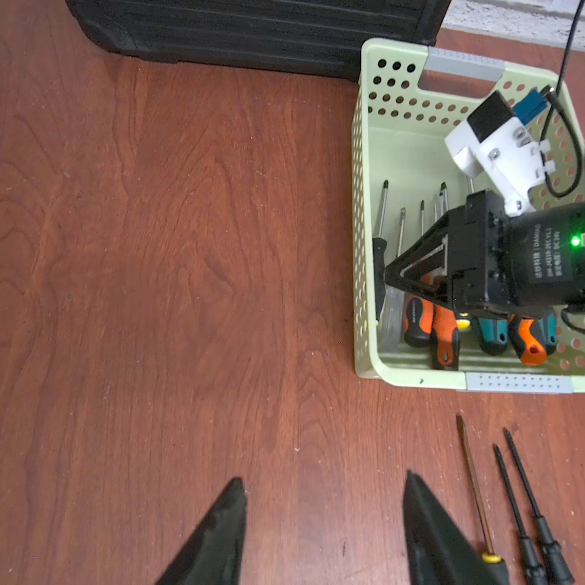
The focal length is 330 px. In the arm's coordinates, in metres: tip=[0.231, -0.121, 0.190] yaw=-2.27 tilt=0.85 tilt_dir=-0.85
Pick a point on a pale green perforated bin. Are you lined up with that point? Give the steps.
Pale green perforated bin: at (404, 118)
Spot straight below the gripper: (291, 449)
Gap right in the picture ≈ 0.115 m
Gap up in the picture ≈ 0.326 m
Picture right, in the arm's axes = (cos(yaw), sin(yaw)) = (cos(-2.27), sin(-2.27)) = (-0.644, -0.765)
Picture up, in the arm's axes = (-sin(yaw), cos(yaw)) = (0.765, -0.644)
Move = gap right × picture right + gap up × picture up = 0.115 × (-0.644, -0.765) + 0.326 × (0.765, -0.644) = (0.175, -0.298) m
Goal = tip + move = (0.231, -0.121) + (0.175, -0.298) = (0.406, -0.419) m
Length of the move = √(0.175² + (-0.298)²) = 0.346 m
Lined up (within 0.02 m)? 0.346 ≥ 0.02, so no
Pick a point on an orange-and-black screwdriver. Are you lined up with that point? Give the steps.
Orange-and-black screwdriver: at (418, 311)
Spot straight below the gripper: (291, 449)
Gap right in the picture ≈ 0.106 m
Gap up in the picture ≈ 0.106 m
Picture right, in the arm's axes = (cos(yaw), sin(yaw)) = (cos(-2.27), sin(-2.27)) = (-0.644, -0.765)
Picture up, in the arm's axes = (-sin(yaw), cos(yaw)) = (0.765, -0.644)
Move = gap right × picture right + gap up × picture up = 0.106 × (-0.644, -0.765) + 0.106 × (0.765, -0.644) = (0.013, -0.149) m
Goal = tip + move = (0.231, -0.121) + (0.013, -0.149) = (0.244, -0.270) m
Length of the move = √(0.013² + (-0.149)²) = 0.150 m
Lined up (within 0.02 m)? 0.150 ≥ 0.02, so no
